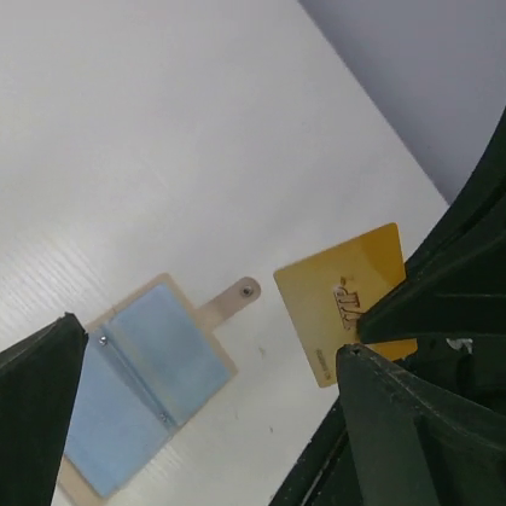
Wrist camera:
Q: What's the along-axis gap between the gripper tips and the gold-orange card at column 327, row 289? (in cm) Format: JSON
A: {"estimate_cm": 5.3}
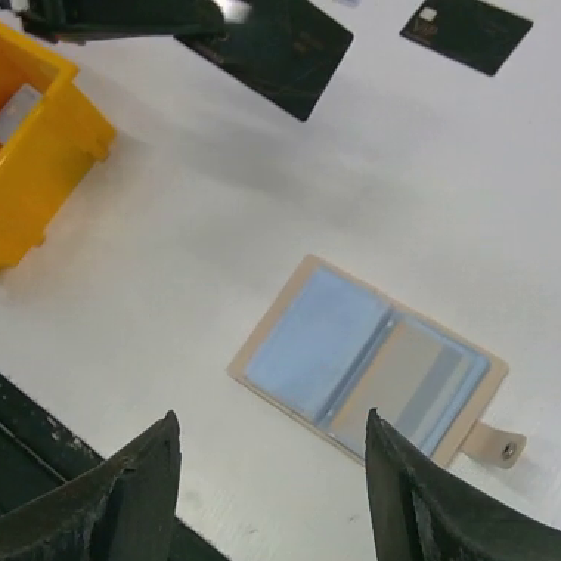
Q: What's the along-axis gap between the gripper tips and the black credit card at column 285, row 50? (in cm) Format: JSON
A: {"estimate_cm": 24.7}
